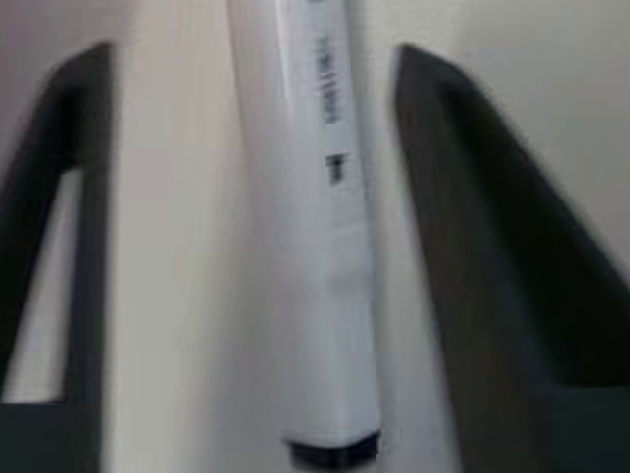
From the camera, how far is the spot at pixel 199,215? Answer in centimetres. Return JSON.
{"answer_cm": 18.1}
Find the depth of the spot at pixel 519,86. Answer in centimetres. Return JSON.
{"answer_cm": 16.3}
Where along the depth axis is the spot at pixel 484,61, counting from the camera? Answer in centimetres. Return JSON.
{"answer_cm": 16.3}
Is the spot at pixel 594,175 less than 34 cm from the camera? Return JSON.
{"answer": true}
So how far is the spot at pixel 621,153 from the spot at pixel 484,61? Answer in centimetres. Return JSON.
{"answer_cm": 2.5}
please estimate depth for the spot at pixel 387,156
Answer in centimetres. Return JSON.
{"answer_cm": 17.1}
i need the depth for the spot at pixel 621,153
Answer in centimetres. Return JSON.
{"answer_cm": 16.2}
